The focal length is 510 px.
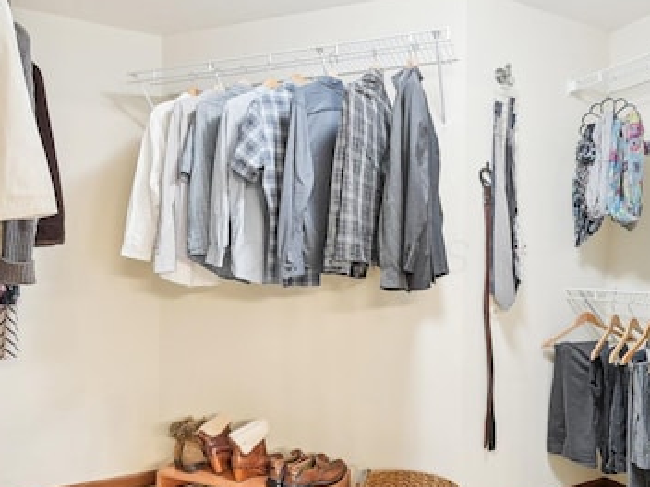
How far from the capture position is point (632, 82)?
7.30 feet

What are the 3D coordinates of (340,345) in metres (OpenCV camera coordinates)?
(0.07, 0.44, 2.16)

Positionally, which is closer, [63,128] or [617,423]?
[617,423]

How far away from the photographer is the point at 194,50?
2.48 m

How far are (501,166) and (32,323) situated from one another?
6.99 feet

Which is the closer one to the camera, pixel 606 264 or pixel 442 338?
pixel 442 338

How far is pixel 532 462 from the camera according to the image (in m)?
2.11

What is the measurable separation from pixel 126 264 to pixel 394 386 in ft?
4.53

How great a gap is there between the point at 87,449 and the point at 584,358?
2239 millimetres

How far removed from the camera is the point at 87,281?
2.40 meters

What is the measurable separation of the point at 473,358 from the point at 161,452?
62.6 inches

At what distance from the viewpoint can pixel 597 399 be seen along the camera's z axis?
1.99m

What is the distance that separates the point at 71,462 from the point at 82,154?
1408 millimetres

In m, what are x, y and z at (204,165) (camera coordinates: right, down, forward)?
(-0.44, -0.29, 1.90)

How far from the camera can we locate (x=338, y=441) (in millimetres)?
2155

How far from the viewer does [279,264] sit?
174cm

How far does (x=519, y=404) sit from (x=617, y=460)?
0.40 meters

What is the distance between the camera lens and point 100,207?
2.42 m

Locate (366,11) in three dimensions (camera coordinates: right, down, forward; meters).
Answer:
(0.18, -0.96, 2.15)

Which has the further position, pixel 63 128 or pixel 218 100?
pixel 63 128

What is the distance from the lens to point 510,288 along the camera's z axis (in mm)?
1983
